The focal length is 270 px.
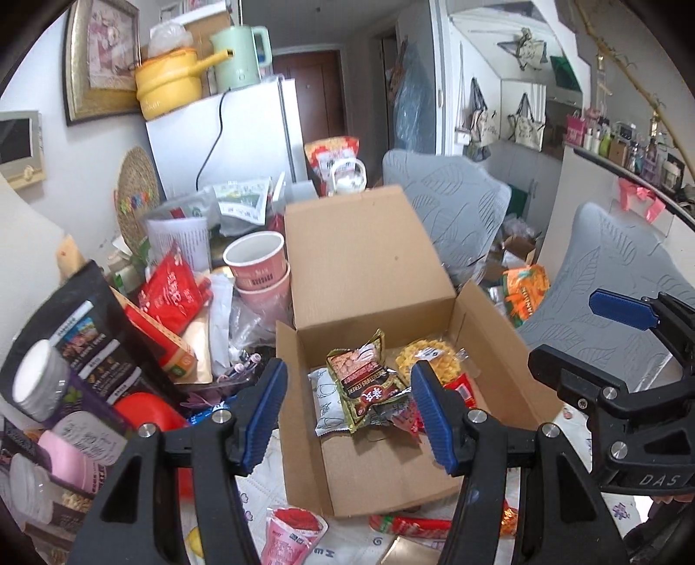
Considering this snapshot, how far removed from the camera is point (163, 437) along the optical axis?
65 millimetres

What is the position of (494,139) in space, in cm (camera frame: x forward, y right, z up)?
(156.0, 113.9, 119.0)

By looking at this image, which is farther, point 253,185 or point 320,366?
point 253,185

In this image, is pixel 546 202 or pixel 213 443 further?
pixel 546 202

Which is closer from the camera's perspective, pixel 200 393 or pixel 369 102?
pixel 200 393

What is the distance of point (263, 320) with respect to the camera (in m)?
0.310

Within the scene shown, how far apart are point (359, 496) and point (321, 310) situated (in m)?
0.243

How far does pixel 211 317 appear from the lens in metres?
0.351

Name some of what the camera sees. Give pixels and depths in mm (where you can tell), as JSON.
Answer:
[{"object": "red sausage stick", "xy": [408, 523]}, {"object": "yellow waffle snack", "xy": [428, 355]}, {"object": "pink pouch", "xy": [290, 534]}, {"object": "green-edged snack packet", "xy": [369, 382], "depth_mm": 280}, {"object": "white packet", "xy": [325, 400], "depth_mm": 304}, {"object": "open cardboard box", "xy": [373, 460], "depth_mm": 275}]

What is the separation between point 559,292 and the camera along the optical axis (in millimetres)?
511

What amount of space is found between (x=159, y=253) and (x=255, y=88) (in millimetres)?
597

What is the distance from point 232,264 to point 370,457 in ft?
0.970

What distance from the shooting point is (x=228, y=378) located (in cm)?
32.8

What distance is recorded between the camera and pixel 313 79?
8.797 ft

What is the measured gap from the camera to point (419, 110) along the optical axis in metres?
1.567

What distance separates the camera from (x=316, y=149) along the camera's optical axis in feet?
2.293

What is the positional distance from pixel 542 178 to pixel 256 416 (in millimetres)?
2225

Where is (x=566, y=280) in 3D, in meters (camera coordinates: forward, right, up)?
(0.492, 0.545, 0.035)
